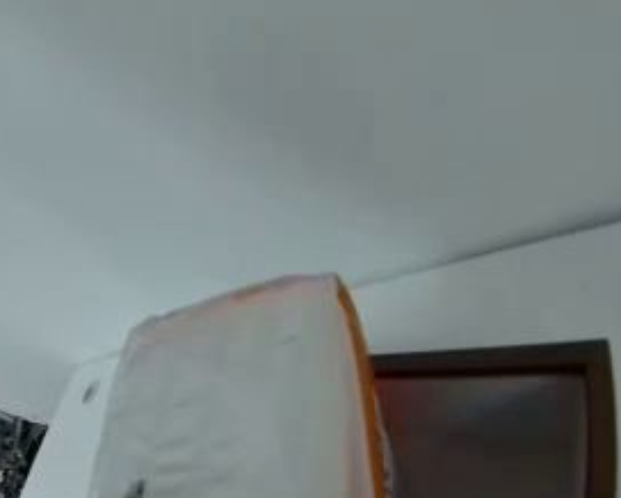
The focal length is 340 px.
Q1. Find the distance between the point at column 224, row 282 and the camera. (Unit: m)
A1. It's 0.371 metres away.

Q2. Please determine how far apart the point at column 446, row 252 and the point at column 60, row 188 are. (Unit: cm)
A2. Just about 36.4 centimetres.

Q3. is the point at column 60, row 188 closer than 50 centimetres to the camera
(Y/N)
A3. Y.

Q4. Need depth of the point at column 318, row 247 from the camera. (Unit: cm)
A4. I'd say 32.2 centimetres.

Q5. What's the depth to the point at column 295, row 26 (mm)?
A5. About 202 millimetres.

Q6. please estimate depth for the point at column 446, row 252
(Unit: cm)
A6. 30.7 centimetres or so.

